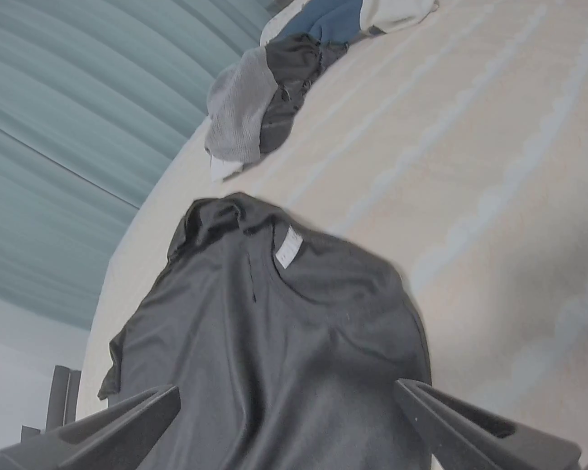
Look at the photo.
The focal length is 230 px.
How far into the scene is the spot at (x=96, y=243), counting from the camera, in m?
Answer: Around 1.449 m.
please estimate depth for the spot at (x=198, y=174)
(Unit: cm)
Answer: Estimated at 55.7 cm.
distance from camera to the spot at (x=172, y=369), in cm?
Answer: Looks like 22.5 cm.
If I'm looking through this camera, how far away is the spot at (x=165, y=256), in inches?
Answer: I'd estimate 17.2 in.
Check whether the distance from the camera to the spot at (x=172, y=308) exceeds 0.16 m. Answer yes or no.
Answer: yes
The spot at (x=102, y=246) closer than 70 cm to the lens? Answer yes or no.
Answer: no
